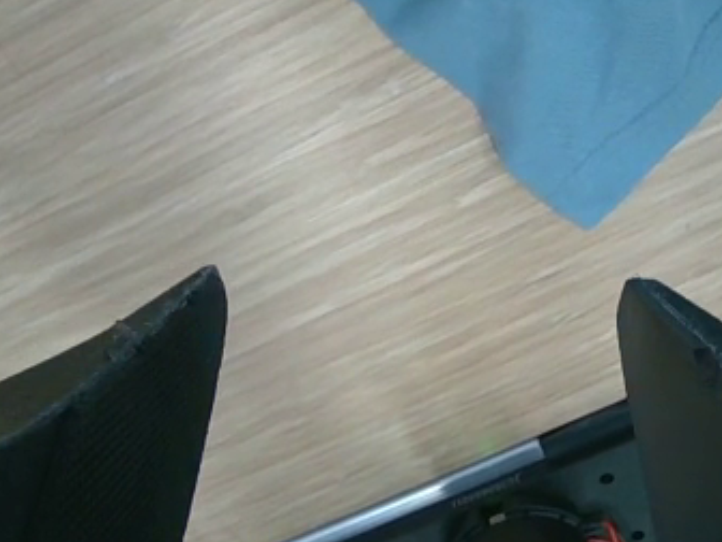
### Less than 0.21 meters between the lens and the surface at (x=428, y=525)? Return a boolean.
False

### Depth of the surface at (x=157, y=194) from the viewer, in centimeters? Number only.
31.0

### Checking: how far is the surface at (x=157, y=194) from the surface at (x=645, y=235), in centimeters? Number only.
18.2

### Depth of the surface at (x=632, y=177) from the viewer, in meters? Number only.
0.300

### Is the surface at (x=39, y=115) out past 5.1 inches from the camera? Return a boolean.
True

